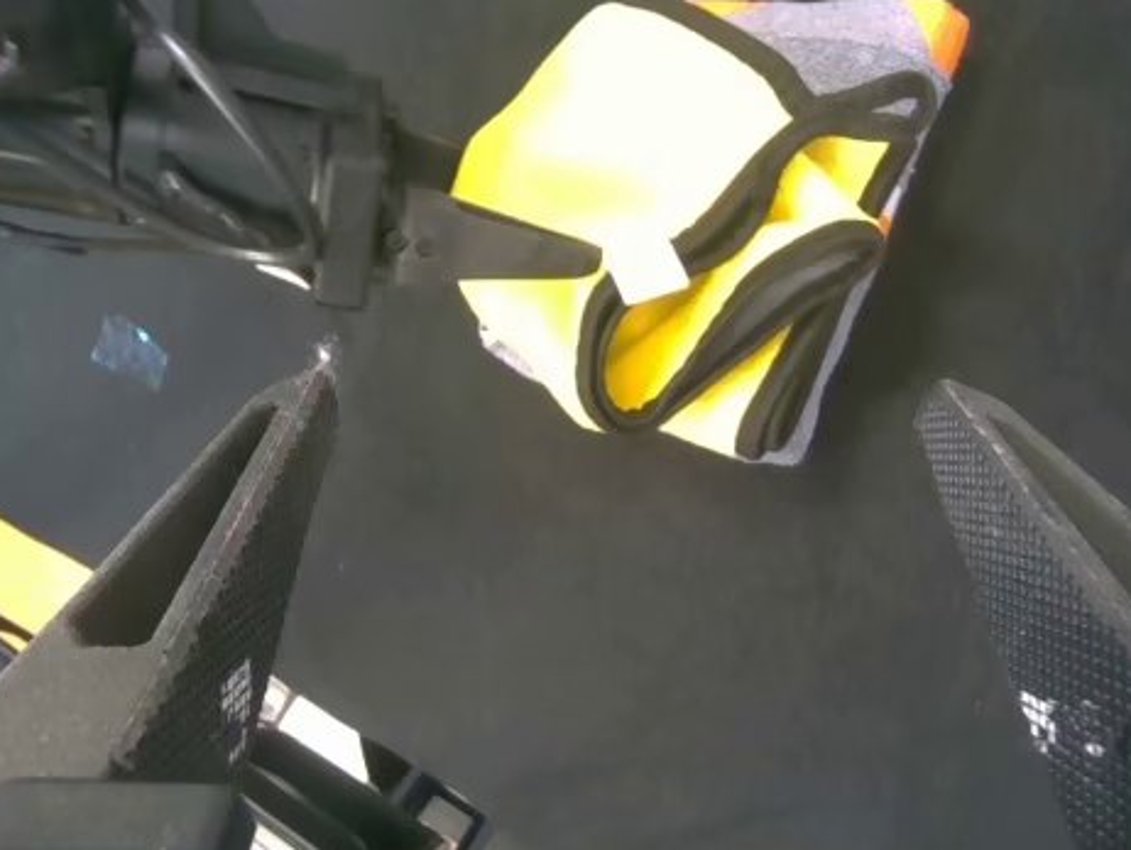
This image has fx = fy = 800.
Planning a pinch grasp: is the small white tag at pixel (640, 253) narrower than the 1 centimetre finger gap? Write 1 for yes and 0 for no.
0
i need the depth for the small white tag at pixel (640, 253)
28.2 centimetres
